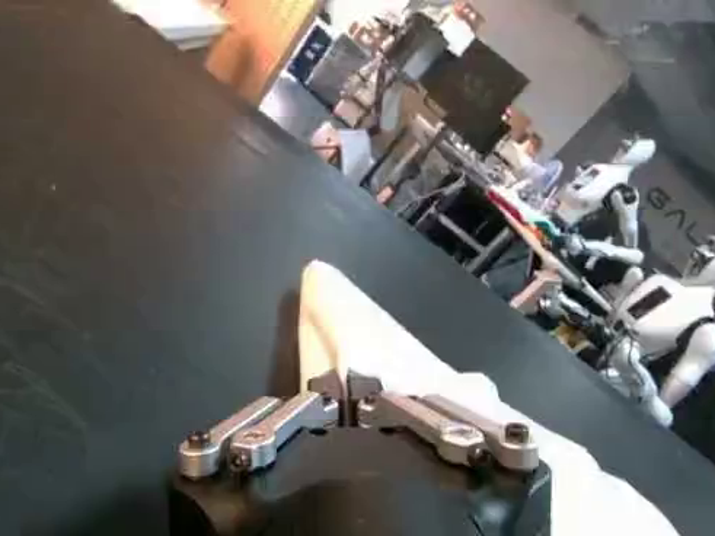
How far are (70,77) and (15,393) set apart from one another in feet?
0.854

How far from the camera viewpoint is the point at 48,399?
141 millimetres

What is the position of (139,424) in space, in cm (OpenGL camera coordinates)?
(-7.4, -5.3, -15.7)

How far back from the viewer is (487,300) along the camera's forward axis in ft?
2.042

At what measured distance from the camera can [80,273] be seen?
188 mm

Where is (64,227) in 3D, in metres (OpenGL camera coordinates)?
(-0.129, 0.018, -0.201)

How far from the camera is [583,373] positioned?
68.5 centimetres

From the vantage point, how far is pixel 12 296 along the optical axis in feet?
0.520

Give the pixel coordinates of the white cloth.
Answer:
(405, 367)

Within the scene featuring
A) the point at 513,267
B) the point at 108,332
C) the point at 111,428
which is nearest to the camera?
the point at 111,428

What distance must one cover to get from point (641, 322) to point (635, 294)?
7.02 inches

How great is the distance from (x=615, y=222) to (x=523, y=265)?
0.611 metres

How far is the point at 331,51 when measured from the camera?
6.529 meters

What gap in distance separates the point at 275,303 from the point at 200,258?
4.9 cm

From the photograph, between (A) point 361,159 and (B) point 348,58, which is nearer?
(A) point 361,159

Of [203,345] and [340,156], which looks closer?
[203,345]

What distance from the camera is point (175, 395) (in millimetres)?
176

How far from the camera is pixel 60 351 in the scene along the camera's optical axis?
0.511 feet
